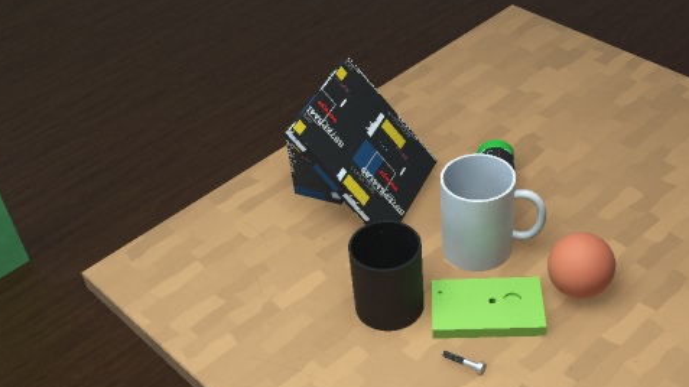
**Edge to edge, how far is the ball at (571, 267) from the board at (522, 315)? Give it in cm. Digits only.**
1.2

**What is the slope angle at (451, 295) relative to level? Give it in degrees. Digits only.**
0

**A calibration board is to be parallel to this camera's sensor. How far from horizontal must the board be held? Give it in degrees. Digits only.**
50

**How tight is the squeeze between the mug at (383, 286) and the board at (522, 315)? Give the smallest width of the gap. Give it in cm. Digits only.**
0.9

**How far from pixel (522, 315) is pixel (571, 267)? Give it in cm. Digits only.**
7.4

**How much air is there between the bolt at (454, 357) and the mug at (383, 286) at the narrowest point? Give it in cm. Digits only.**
5.8

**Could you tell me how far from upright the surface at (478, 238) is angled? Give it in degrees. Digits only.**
0

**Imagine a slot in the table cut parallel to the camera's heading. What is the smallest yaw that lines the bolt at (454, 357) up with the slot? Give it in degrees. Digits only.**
54

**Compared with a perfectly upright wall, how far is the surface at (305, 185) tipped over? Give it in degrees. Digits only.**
0

